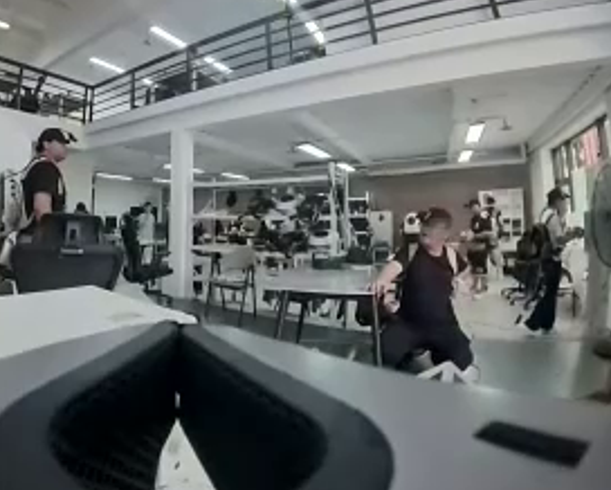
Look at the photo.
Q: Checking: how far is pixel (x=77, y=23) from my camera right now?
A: 5.27 m.
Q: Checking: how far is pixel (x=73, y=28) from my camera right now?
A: 5.33 m.
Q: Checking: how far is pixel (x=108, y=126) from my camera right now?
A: 4.55 m.
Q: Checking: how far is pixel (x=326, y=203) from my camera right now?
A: 3.84 m.
